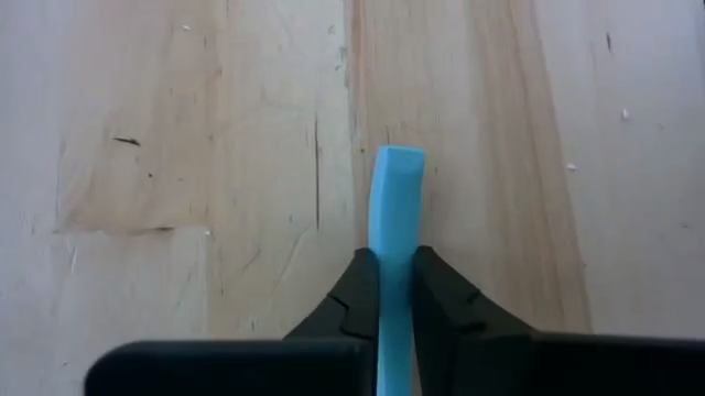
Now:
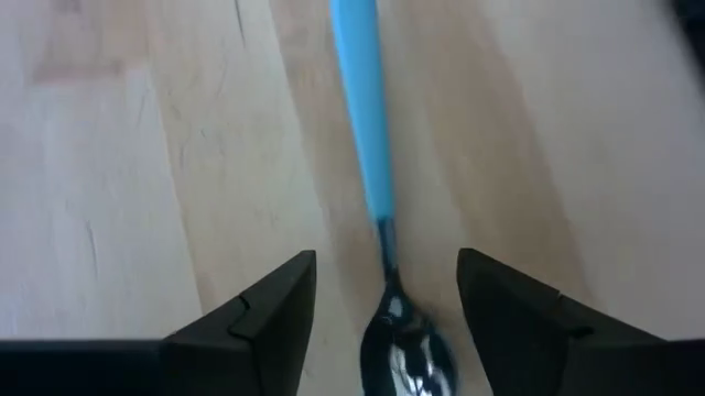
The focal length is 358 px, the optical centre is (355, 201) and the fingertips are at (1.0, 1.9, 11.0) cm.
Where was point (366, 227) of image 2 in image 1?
out of view
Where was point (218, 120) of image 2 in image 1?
[271, 315]
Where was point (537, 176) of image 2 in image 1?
out of view
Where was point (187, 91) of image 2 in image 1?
[242, 273]
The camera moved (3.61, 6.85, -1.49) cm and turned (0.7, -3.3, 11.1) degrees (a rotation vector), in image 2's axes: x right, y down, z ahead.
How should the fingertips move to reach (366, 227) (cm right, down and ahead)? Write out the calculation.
In image 1: out of view, so can't triangulate
Depth by eye ≈ 11.9 cm
Right of the camera = (x − centre x) × depth ÷ focal length = (366 − 355) × 11.9 ÷ 358 = 0.4 cm
Down from the camera = (y − centre y) × depth ÷ focal length = (227 − 201) × 11.9 ÷ 358 = 0.9 cm
Offset = (right, down, depth) − fingertips = (0.4, 0.9, 11.9) − (1.0, 1.9, 11.0) = (-0.6, -1.0, 0.9) cm
If I closed now, would that point be between the fingertips? maybe
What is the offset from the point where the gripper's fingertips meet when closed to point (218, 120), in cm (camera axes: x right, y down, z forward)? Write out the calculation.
In image 1: (271, 315)
Lens distortion: small
Corrected for the turn = (271, 315) rotated by (-0.7, 3.3, -11.1) degrees = (316, 331)
Parallax in y = 331 − 120 = 211 px
Pixels from centre = 331 − 201 = 130 px
Depth = (focal length × move down − pixels from centre × move ahead) ÷ parallax = (358 × 6.85 − 130 × (-1.49)) ÷ 211 = (2452.3 − (-193.7)) ÷ 211 = 2646 ÷ 211 = 12.5 cm
Right of the camera = (x − centre x) × depth ÷ focal length = (218 − 355) × 12.5 ÷ 358 = -4.8 cm
Down from the camera = (y − centre y) × depth ÷ focal length = (120 − 201) × 12.5 ÷ 358 = -2.8 cm
Offset = (right, down, depth) − fingertips = (-4.8, -2.8, 12.5) − (1.0, 1.9, 11.0) = (-5.8, -4.7, 1.5) cm
If I closed now, would that point be between the fingertips? no
